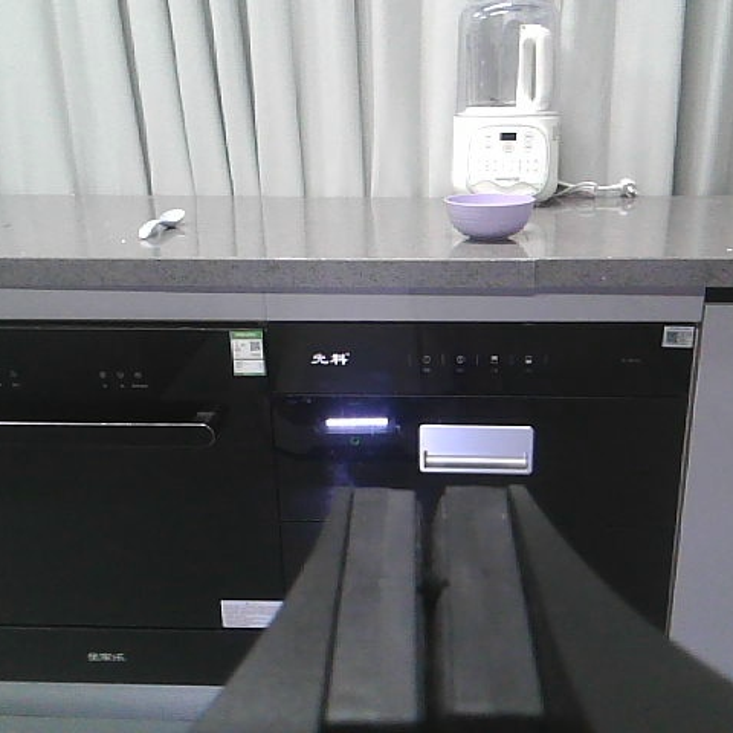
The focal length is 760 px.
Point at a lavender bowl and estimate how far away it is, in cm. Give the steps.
Location: (487, 217)
Edges: (449, 217), (529, 217)
Apparent size = 529 − 449 = 80 px
Physical size ≈ 11.4 cm
Distance = focal length × physical size / apparent size = 760 × 11.4 / 80 = 108.3 cm
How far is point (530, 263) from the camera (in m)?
0.995
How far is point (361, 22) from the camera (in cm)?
152.7
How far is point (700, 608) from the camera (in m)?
1.172
